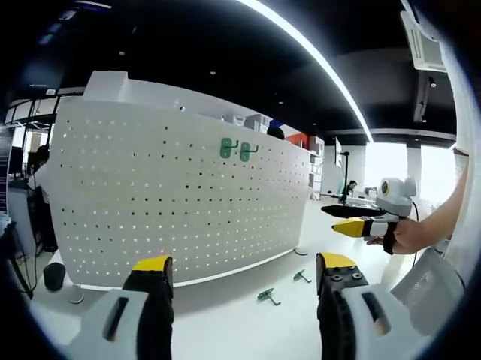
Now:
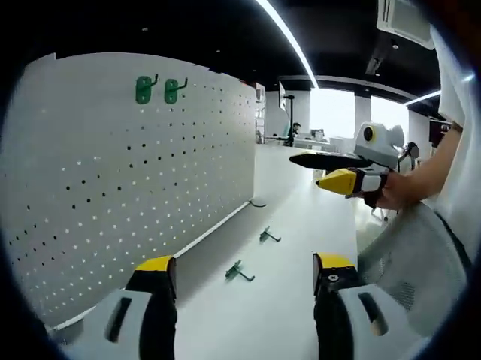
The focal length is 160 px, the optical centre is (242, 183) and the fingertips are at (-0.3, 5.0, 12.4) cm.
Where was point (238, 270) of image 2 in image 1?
[269, 295]
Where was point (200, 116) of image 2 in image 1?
[264, 174]
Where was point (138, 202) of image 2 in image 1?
[199, 227]
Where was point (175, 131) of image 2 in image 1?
[244, 182]
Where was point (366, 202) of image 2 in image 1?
[384, 248]
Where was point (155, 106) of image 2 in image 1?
[232, 161]
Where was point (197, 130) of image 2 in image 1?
[260, 184]
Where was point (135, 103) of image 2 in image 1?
[219, 156]
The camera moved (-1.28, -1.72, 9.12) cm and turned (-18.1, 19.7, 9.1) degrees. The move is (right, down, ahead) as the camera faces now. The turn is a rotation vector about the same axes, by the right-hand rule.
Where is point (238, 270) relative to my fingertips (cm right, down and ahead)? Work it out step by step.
Same point in image 1: (269, 295)
Lens distortion: too large to triangulate
Depth ~ 26.5 cm
Right of the camera ~ -0.9 cm
Down from the camera ~ 16.2 cm
Offset = (right, down, depth) - fingertips = (-0.9, 16.2, 26.5) - (-0.3, 5.0, 12.4) = (-0.6, 11.2, 14.1) cm
Would the fingertips close on that exact spot? no
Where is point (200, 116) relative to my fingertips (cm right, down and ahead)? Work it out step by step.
Same point in image 1: (264, 174)
Lens distortion: small
With the camera's turn undone = (264, 174) rotated by (18.1, -19.7, -9.1) degrees = (201, 121)
Shift in y = 121 - 116 = 5 px, too small to triangulate
Depth ~ 27.8 cm
Right of the camera ~ -8.1 cm
Down from the camera ~ -12.8 cm
Offset = (right, down, depth) - fingertips = (-8.1, -12.8, 27.8) - (-0.3, 5.0, 12.4) = (-7.8, -17.8, 15.4) cm
Would the fingertips close on that exact spot? no
